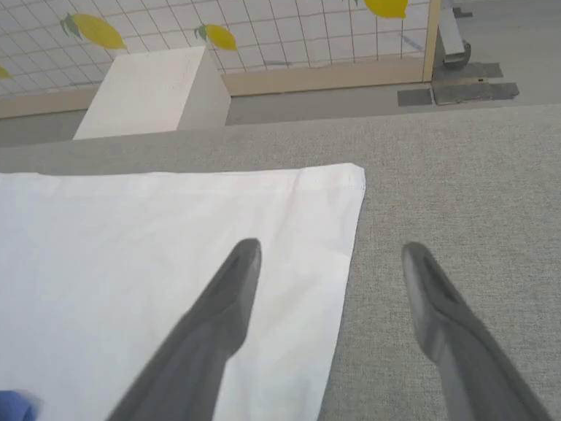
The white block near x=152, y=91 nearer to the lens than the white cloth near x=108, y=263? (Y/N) N.
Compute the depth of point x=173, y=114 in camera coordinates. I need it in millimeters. 703 mm.
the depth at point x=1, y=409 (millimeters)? 211 mm.
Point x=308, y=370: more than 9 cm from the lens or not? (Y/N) Y.
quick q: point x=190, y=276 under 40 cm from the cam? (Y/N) Y.
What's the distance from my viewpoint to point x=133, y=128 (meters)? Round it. 0.71 m.
